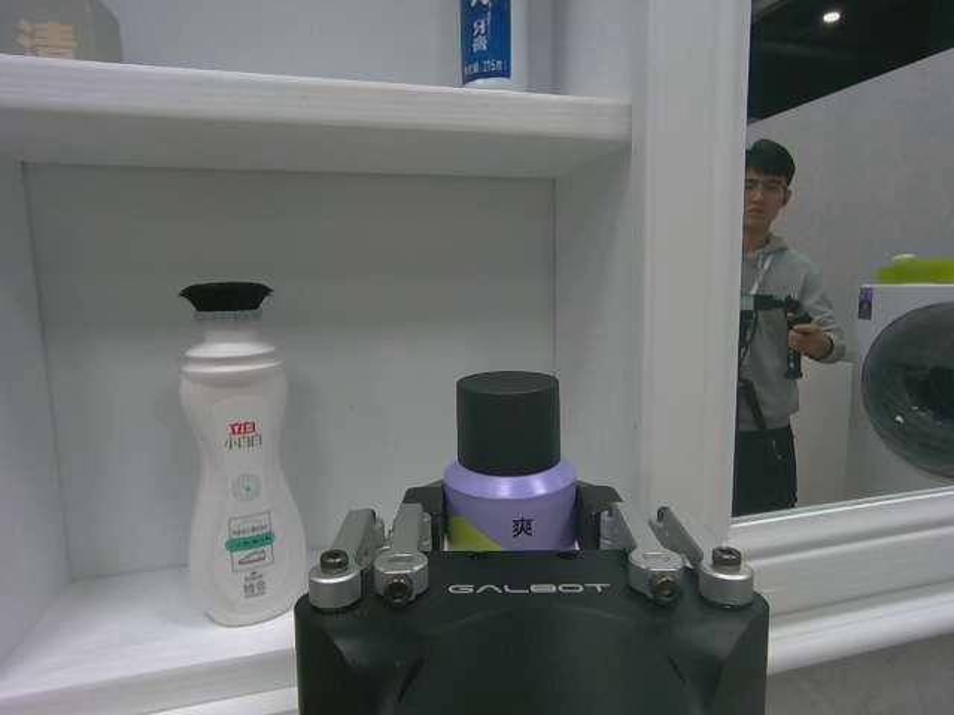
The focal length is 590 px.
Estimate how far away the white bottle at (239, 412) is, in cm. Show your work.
Physical span ≈ 14.4 cm
Opposite edges: (232, 281), (252, 625)
Span in the image = √((252 - 232)² + (625 - 281)²) = 345 px
Distance = focal length × physical span / span in the image = 590 × 14.4 / 345 = 24.6 cm
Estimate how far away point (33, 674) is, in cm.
22.7
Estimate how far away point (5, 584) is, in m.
0.236
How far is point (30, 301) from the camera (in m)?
0.267
